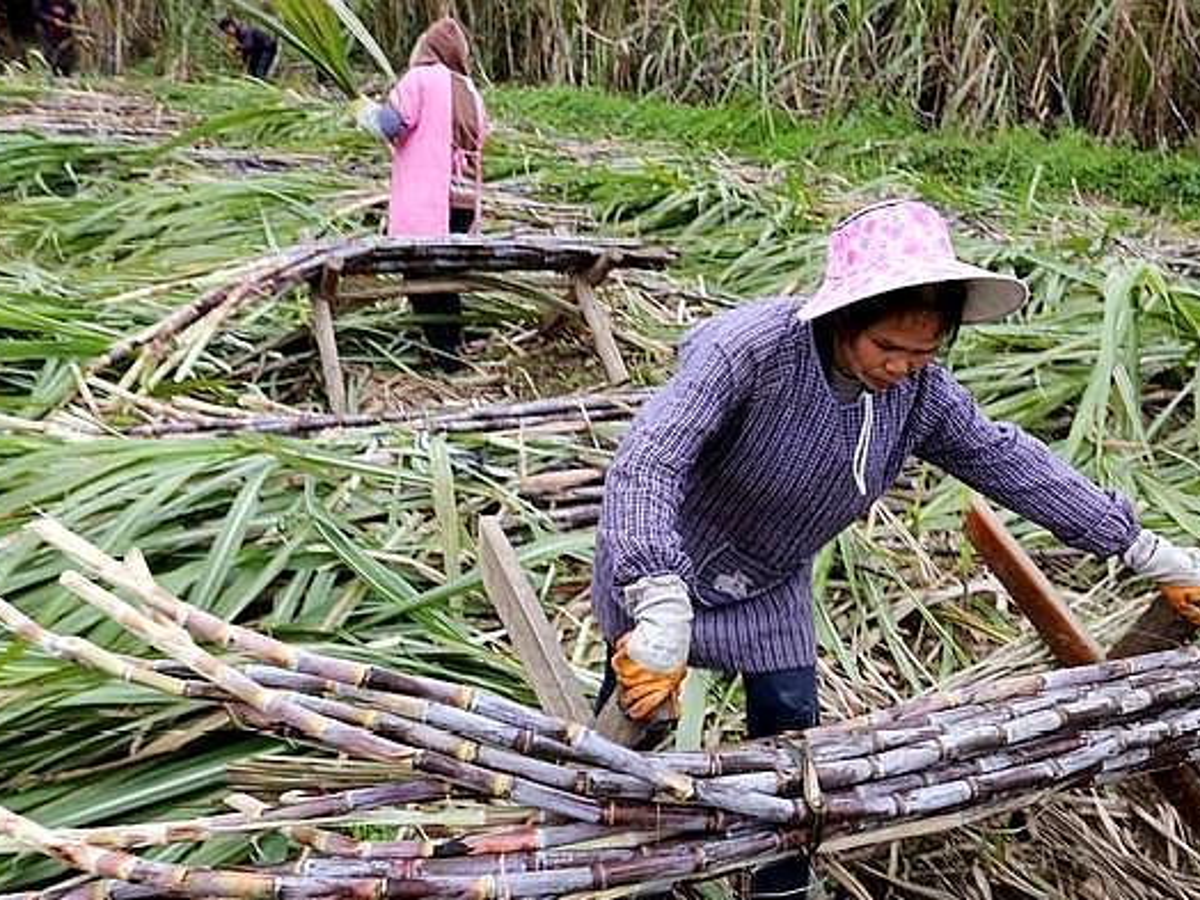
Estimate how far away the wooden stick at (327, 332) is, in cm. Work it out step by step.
Opposite edges: (322, 267), (333, 413)
Actual size ≈ 27.8 cm
Size in the image = √((333 − 322)² + (413 − 267)²) = 146 px
Focal length ≈ 1560 px
Distance = focal length × actual size ÷ size in the image = 1560 × 27.8 ÷ 146 = 297.0 cm
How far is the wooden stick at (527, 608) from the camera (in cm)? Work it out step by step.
Opposite edges: (478, 518), (579, 723)
Actual size ≈ 21.5 cm
Size in the image = √((579 − 478)² + (723 − 518)²) = 229 px
Distance = focal length × actual size ÷ size in the image = 1560 × 21.5 ÷ 229 = 146.5 cm
